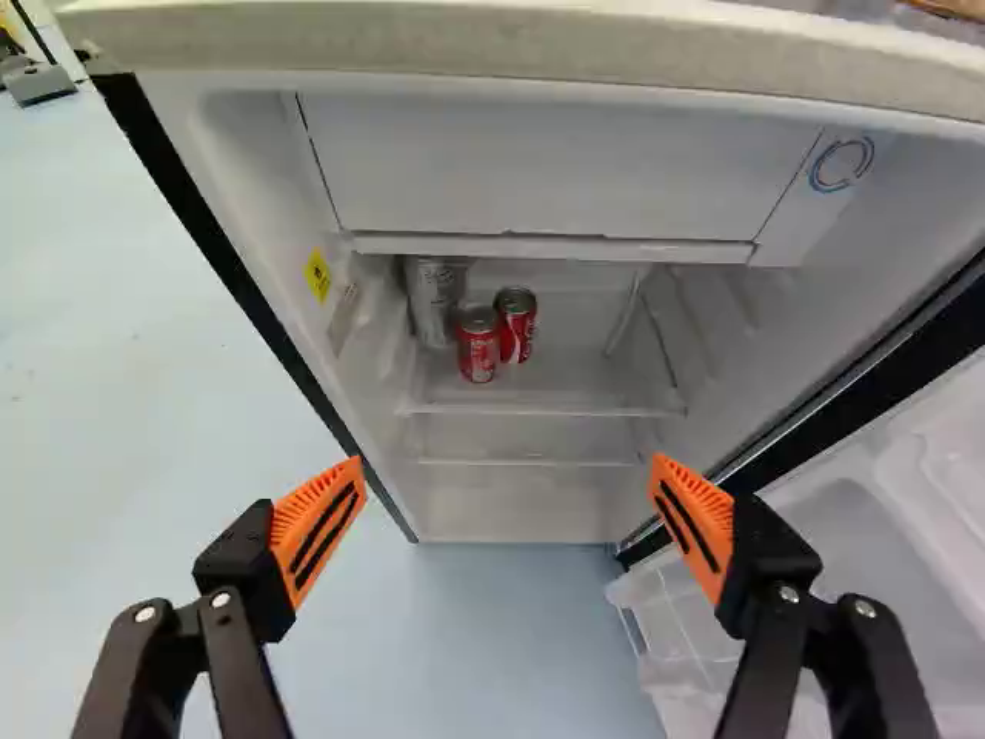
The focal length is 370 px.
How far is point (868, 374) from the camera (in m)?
0.262
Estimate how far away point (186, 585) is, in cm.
68.8
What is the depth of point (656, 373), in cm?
58.0
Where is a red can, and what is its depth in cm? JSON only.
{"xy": [514, 304], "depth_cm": 47.8}
